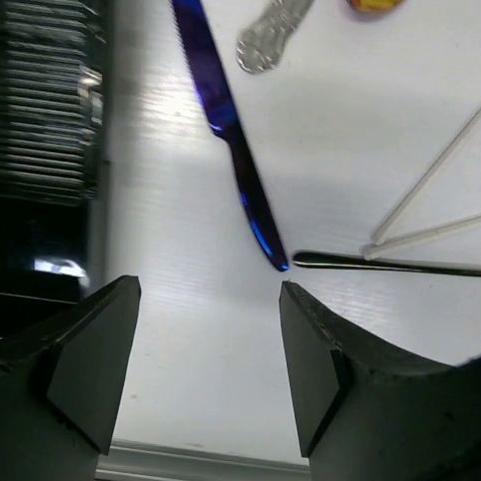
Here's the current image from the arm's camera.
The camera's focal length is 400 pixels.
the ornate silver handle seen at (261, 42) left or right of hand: right
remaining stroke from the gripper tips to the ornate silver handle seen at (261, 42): 6.1 in
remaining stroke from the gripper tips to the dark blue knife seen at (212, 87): 5.6 in
